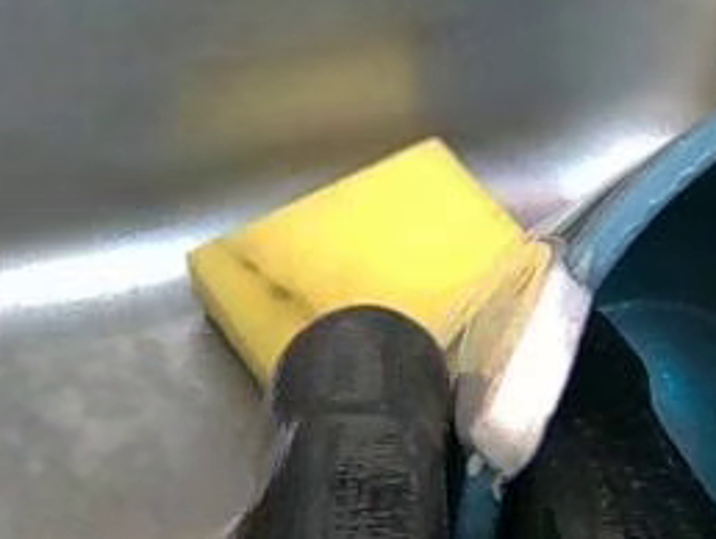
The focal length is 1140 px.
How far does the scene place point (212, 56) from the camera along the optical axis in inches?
12.82

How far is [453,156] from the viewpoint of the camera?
35.8 cm

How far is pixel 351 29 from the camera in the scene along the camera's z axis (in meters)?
0.333

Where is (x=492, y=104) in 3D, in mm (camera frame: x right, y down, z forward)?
(43, -54, 363)

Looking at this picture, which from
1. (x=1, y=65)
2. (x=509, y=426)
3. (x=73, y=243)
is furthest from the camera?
(x=73, y=243)

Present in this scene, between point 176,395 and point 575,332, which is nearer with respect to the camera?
point 575,332

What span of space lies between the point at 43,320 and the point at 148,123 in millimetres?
70

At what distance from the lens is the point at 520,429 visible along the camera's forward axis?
0.070 metres

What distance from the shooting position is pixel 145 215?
352 millimetres

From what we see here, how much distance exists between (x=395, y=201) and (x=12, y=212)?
11.6cm

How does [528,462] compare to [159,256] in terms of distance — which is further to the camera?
[159,256]

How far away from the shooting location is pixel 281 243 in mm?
339

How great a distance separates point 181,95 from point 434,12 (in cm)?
7.9

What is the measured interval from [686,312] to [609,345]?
77 millimetres

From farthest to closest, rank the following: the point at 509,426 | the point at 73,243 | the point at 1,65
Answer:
the point at 73,243
the point at 1,65
the point at 509,426

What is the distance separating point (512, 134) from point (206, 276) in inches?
4.44

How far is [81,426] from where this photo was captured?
12.86 inches

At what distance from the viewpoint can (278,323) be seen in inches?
12.68

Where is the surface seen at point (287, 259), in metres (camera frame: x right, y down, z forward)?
(-0.022, -0.003, 0.335)

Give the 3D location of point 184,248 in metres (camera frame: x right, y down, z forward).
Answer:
(-0.056, -0.007, 0.356)

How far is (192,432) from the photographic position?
12.81 inches

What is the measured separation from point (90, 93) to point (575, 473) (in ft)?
0.907
